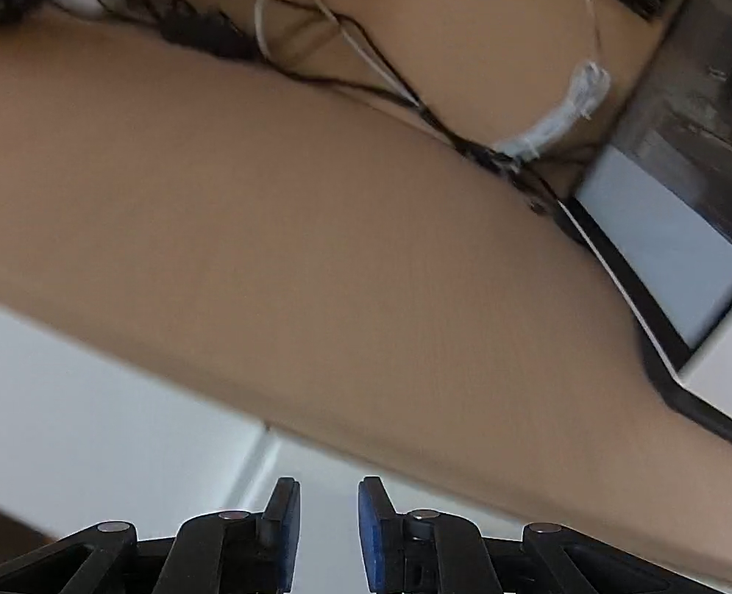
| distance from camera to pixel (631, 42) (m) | 0.595 |
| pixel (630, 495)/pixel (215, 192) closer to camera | pixel (630, 495) |
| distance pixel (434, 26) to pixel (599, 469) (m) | 0.562 |
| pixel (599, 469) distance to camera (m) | 0.245 |
